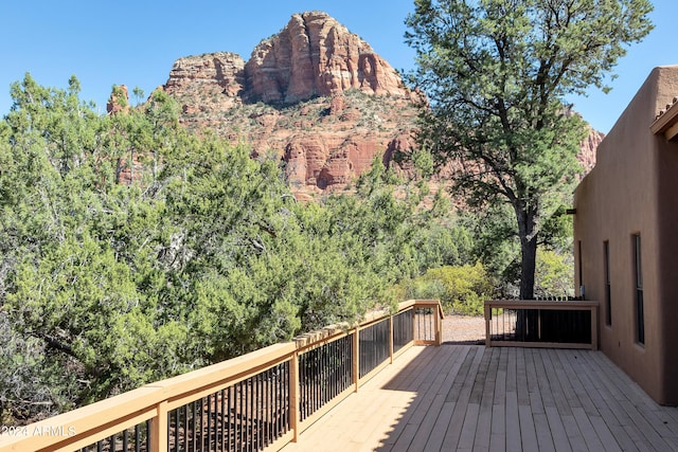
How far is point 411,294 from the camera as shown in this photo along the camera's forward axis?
59.0 ft

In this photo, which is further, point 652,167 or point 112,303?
point 652,167

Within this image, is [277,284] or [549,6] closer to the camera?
[277,284]

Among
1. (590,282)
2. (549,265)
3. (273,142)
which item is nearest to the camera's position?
(590,282)

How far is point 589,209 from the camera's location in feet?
36.2

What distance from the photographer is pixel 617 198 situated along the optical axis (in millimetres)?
8227

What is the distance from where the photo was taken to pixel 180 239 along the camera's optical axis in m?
6.48

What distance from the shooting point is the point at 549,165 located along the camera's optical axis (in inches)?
450

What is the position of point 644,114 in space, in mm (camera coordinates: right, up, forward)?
(3688, 1342, 6477)

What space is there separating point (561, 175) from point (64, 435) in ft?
37.9

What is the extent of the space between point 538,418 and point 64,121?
21.9 feet

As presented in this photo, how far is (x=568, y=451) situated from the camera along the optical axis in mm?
4496

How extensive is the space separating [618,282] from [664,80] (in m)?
3.44

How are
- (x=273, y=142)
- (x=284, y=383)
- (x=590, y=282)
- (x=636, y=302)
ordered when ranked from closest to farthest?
(x=284, y=383) < (x=636, y=302) < (x=590, y=282) < (x=273, y=142)

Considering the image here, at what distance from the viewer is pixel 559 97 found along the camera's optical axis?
1327 cm

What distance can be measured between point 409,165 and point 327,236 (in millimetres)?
7180

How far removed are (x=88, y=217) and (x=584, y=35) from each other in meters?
11.2

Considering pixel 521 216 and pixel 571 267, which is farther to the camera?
pixel 571 267

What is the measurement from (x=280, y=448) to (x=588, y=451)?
8.49 ft

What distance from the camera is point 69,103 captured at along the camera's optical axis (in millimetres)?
7570

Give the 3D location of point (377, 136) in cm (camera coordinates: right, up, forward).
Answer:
(475, 1106, 6594)

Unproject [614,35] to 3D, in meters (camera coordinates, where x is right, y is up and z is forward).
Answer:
(6.39, 4.42, 12.43)

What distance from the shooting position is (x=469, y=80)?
1188 cm
